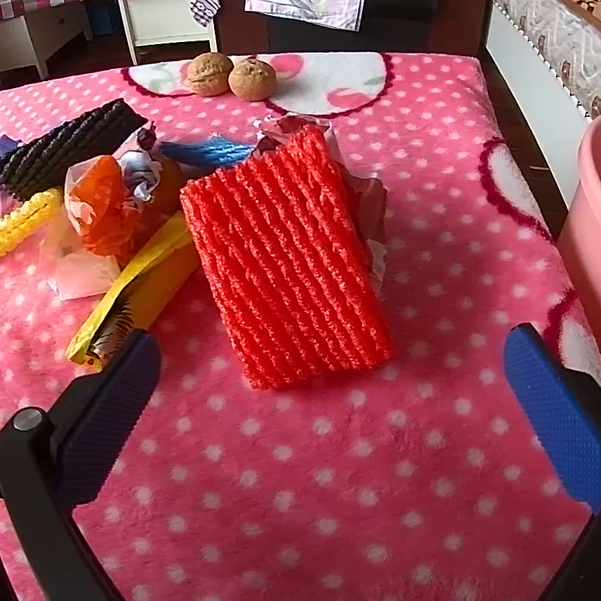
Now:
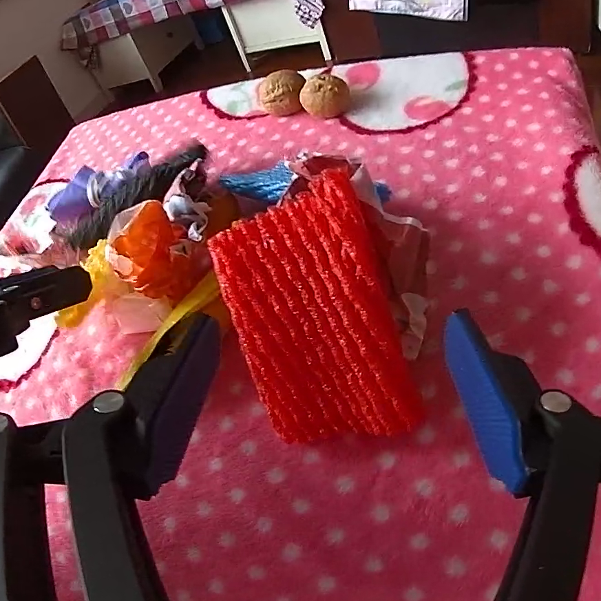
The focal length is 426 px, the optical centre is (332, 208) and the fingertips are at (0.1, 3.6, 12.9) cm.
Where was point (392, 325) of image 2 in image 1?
[364, 265]
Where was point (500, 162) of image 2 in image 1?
[420, 147]
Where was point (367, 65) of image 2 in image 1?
[290, 56]
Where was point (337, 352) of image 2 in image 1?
[315, 290]
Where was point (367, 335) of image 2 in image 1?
[346, 272]
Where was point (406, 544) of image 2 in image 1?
[394, 473]
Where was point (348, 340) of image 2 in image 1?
[327, 278]
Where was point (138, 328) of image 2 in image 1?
[82, 291]
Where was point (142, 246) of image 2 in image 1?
[95, 201]
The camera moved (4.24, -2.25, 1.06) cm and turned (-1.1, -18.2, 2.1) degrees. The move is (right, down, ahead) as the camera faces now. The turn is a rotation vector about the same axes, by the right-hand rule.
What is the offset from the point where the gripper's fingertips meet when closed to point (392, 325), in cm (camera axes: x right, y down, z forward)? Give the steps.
Match in image 1: (364, 265)
Lens distortion: small
With the camera's turn undone = (364, 265) rotated by (1.1, 18.2, -2.1) degrees = (510, 257)
Shift in x = 510 - 392 = 118 px
Pixels from centre = 510 - 332 = 178 px
Depth = (focal length * move right - pixels from centre * move ahead) / shift = (426 * 4.24 - 178 * 1.06) / 118 = (1806.24 - 188.68) / 118 = 1617.56 / 118 = 13.7 cm
Right of the camera ~ 2.0 cm
Down from the camera ~ 3.9 cm
Offset = (right, down, depth) - fingertips = (2.0, 3.9, 13.7) - (0.1, 3.6, 12.9) = (1.9, 0.3, 0.8) cm
Between the fingers? maybe
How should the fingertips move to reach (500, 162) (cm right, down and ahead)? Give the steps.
Match in image 1: (420, 147)
Lens distortion: too large to triangulate
Estimated depth ~ 23.7 cm
Right of the camera ~ 10.0 cm
Down from the camera ~ -2.7 cm
Offset = (right, down, depth) - fingertips = (10.0, -2.7, 23.7) - (0.1, 3.6, 12.9) = (9.9, -6.3, 10.8) cm
Between the fingers? no
